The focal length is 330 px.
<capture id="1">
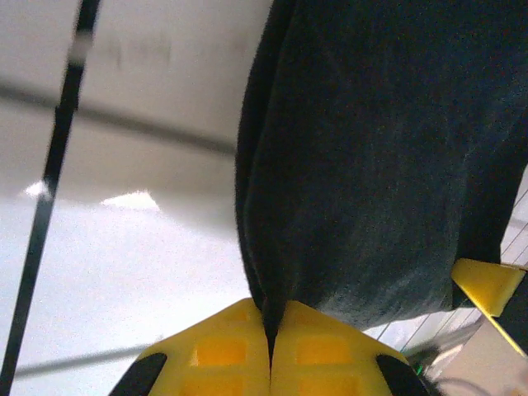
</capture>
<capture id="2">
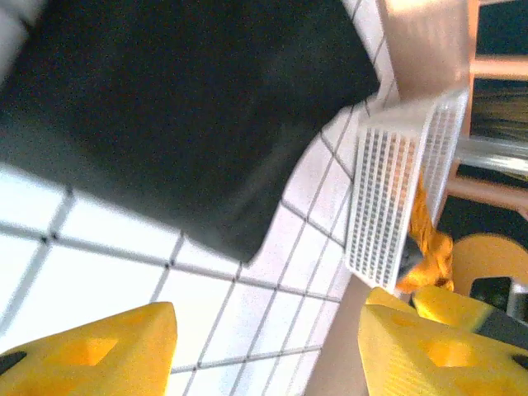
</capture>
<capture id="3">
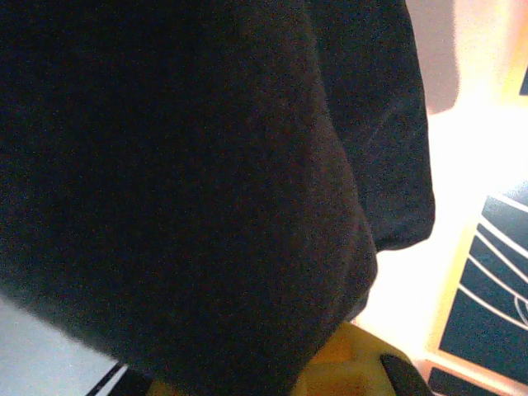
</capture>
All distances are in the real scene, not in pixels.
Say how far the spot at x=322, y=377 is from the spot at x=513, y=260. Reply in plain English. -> Straight-line distance, the spot at x=322, y=377 to the spot at x=513, y=260: 35.4 centimeters.
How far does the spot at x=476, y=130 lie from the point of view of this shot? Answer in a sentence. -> The spot at x=476, y=130 sits 27.2 centimeters from the camera.
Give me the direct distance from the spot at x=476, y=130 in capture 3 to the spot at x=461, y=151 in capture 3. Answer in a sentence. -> From the spot at x=476, y=130 in capture 3 to the spot at x=461, y=151 in capture 3 it is 2.1 centimeters.
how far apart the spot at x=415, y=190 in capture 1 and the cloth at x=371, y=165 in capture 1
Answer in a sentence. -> As the crow flies, the spot at x=415, y=190 in capture 1 to the cloth at x=371, y=165 in capture 1 is 4.8 centimeters.
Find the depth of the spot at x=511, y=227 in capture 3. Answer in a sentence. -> The scene depth at the spot at x=511, y=227 in capture 3 is 30.4 centimeters.
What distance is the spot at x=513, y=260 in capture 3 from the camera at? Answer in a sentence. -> The camera is separated from the spot at x=513, y=260 in capture 3 by 31.9 centimeters.
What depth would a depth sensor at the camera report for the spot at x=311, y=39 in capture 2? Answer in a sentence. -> The estimated depth of the spot at x=311, y=39 in capture 2 from the camera is 25.8 centimeters.
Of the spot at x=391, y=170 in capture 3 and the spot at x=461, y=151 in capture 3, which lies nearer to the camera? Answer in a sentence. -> Out of the spot at x=391, y=170 in capture 3 and the spot at x=461, y=151 in capture 3, closest to the camera is the spot at x=391, y=170 in capture 3.
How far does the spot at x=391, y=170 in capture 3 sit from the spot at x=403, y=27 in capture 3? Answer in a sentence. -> Measured point to point, the spot at x=403, y=27 in capture 3 and the spot at x=391, y=170 in capture 3 are 7.6 centimeters apart.
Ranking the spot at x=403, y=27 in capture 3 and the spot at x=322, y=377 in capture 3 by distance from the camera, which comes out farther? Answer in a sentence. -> Between the spot at x=403, y=27 in capture 3 and the spot at x=322, y=377 in capture 3, the one lying at greater depth is the spot at x=403, y=27 in capture 3.
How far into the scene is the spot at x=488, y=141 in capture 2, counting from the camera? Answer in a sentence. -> Relative to the camera, the spot at x=488, y=141 in capture 2 sits at a depth of 67.6 centimeters.
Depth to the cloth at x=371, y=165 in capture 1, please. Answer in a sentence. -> The z-distance from the camera to the cloth at x=371, y=165 in capture 1 is 14.7 centimeters.
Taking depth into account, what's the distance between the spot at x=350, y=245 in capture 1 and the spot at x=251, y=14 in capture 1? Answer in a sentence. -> Measured point to point, the spot at x=350, y=245 in capture 1 and the spot at x=251, y=14 in capture 1 are 11.4 centimeters apart.
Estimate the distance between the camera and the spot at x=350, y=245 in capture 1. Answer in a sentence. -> The z-distance from the camera to the spot at x=350, y=245 in capture 1 is 16.4 centimeters.
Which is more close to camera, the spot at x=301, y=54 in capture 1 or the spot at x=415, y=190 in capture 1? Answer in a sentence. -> Comparing the spot at x=301, y=54 in capture 1 with the spot at x=415, y=190 in capture 1, the nearer to the camera is the spot at x=301, y=54 in capture 1.
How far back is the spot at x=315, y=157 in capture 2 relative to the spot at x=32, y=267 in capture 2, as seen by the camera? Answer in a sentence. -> Relative to the spot at x=32, y=267 in capture 2, the spot at x=315, y=157 in capture 2 is further back by 23.0 centimeters.
